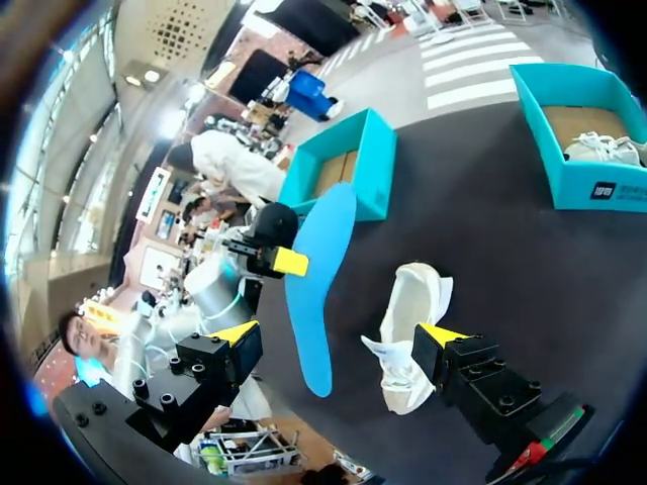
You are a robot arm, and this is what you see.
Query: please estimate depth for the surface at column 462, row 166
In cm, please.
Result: ~40.7 cm
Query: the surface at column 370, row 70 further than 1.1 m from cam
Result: Yes
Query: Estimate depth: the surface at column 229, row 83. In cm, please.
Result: ~405.9 cm
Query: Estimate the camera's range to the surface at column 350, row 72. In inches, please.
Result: ~120.5 in
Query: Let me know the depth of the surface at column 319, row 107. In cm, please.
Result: ~272.8 cm
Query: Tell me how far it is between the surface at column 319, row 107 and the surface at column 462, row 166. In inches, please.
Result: ~121.6 in
